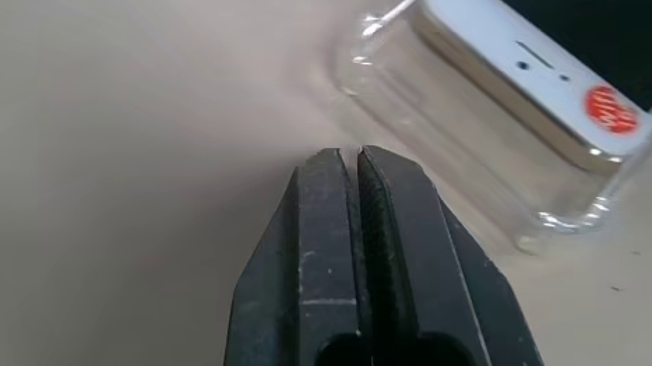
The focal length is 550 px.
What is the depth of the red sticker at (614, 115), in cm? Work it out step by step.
True size ≈ 1.2 cm
Edge pixels: (588, 91), (632, 132)
Apparent size = √((632 - 588)² + (132 - 91)²) = 60 px
Distance from the camera = focal length · true size / apparent size = 550 · 1.2 / 60 = 11.0 cm
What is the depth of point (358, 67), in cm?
11.8
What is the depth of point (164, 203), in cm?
9.7
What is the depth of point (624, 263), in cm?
10.5
